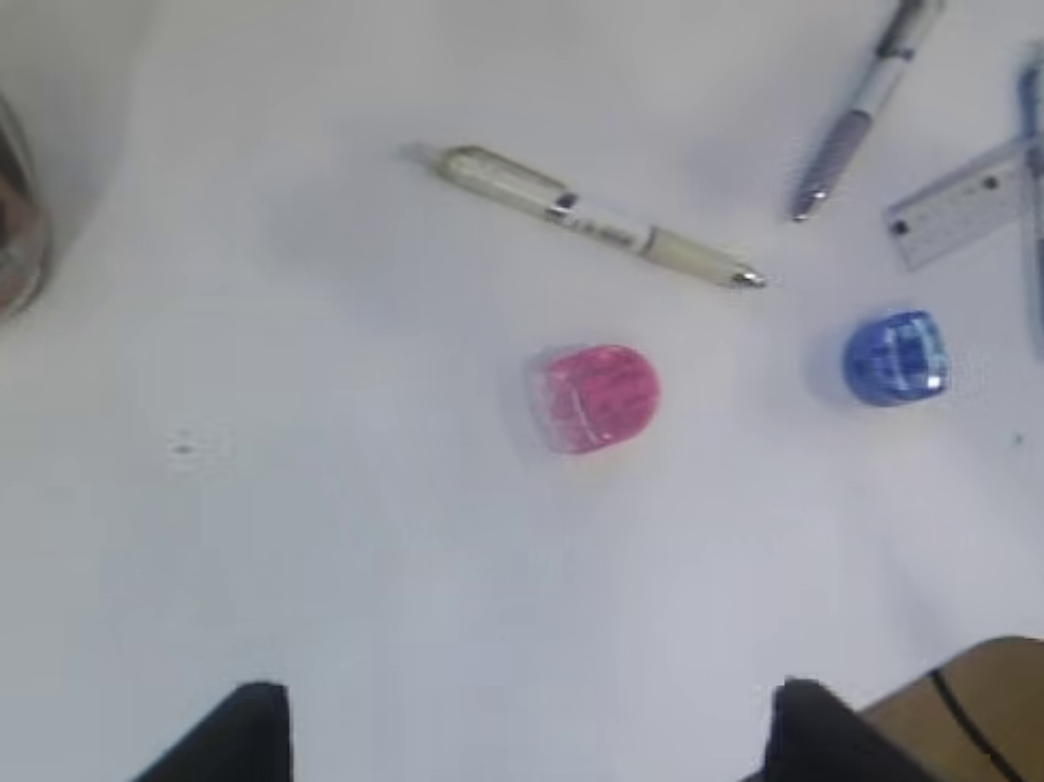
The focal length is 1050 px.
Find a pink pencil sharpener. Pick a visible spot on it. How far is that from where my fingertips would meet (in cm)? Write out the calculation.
Where the fingertips would meet: pixel (531, 755), depth ≈ 12.0 cm
Pink pencil sharpener: pixel (599, 395), depth ≈ 38.4 cm
Ahead = object depth - fingertip depth = 38.4 - 12.0 = 26.4 cm
Right of the fingertips ≈ 3.0 cm
Down from the fingertips ≈ -6.2 cm
Total distance = sqrt(ahead^2 + right^2 + down^2) = sqrt(26.4^2 + 3.0^2 + (-6.2)^2) = 27.3 cm
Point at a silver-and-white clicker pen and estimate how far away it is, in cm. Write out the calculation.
Pixel: (483, 172)
Opposite edges: (433, 152), (764, 284)
Span in the image = sqrt((764 - 433)^2 + (284 - 152)^2) = 356 px
Actual span ≈ 14.0 cm
Depth = focal length * actual span / span in the image = 1050 * 14.0 / 356 = 41.3 cm
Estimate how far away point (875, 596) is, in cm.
43.3
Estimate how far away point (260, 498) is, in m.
0.355
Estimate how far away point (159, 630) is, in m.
0.341
